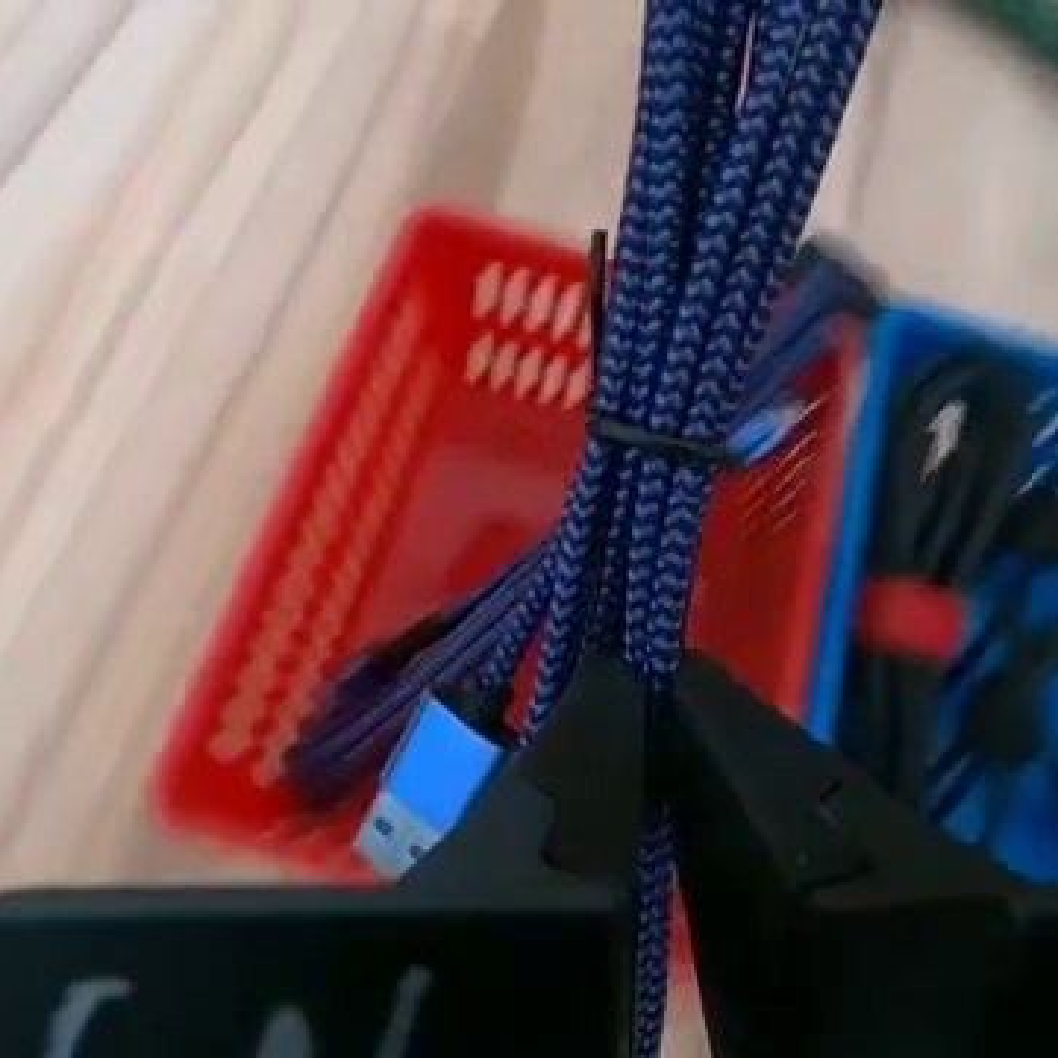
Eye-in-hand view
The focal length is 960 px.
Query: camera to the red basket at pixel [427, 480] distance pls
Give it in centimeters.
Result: 26 cm
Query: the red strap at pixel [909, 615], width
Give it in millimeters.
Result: 23 mm
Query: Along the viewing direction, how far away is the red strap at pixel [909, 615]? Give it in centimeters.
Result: 21 cm
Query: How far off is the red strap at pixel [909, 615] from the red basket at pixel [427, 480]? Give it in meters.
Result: 0.13 m
